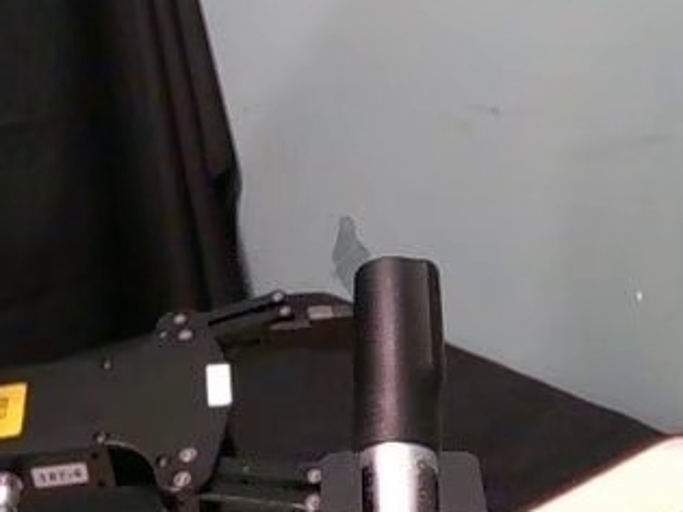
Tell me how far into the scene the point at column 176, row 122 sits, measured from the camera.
~90.4cm
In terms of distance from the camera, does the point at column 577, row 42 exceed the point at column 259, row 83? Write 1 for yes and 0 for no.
0
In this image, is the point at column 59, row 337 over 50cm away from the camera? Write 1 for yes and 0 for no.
1
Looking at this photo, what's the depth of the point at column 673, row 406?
~49.4cm
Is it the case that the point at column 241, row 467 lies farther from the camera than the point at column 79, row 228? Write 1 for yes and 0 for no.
0
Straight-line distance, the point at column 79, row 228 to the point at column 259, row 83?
~25.0cm
